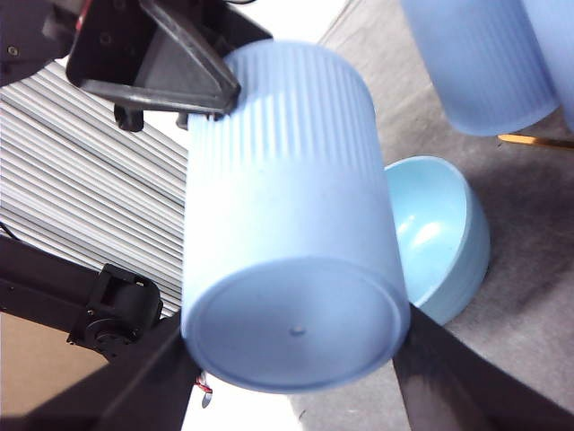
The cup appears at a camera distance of 8.7 centimetres.
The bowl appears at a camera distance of 27.7 centimetres.
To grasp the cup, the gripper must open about 5.3 centimetres.
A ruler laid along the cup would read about 9.9 centimetres.
